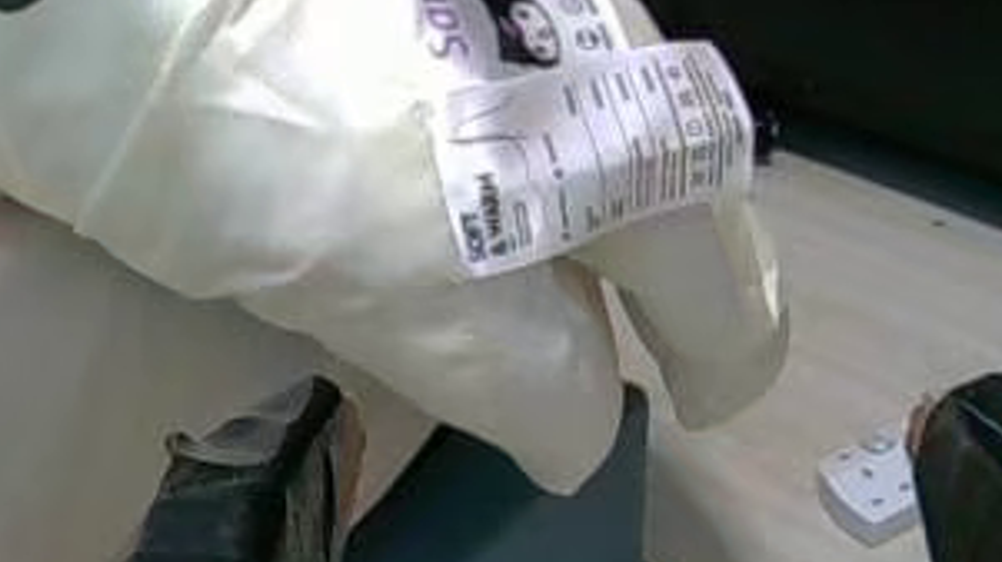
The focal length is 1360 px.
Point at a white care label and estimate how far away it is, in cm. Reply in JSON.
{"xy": [584, 151], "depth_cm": 36.4}
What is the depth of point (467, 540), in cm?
59.0
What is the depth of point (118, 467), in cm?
41.1
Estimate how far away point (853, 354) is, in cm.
96.6
